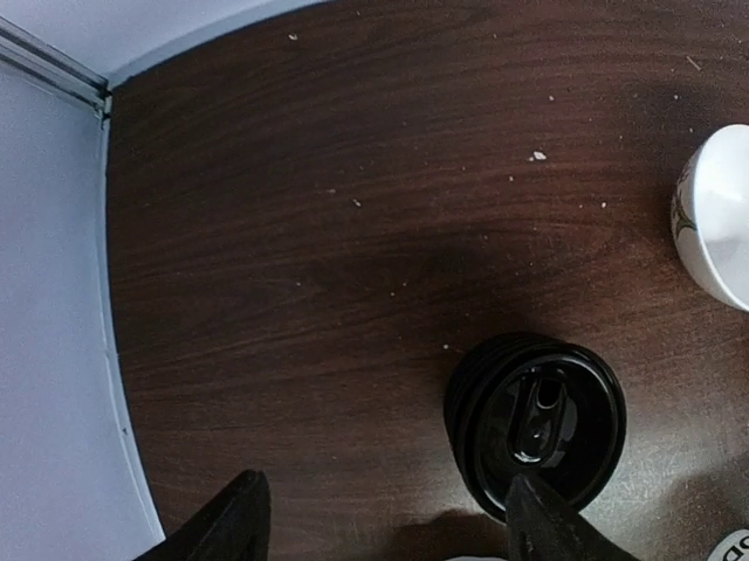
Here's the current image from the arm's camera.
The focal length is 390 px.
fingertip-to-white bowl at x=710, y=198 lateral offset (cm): 22.5 to the right
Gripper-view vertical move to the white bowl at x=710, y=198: up
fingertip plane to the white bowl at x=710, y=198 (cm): 15.3
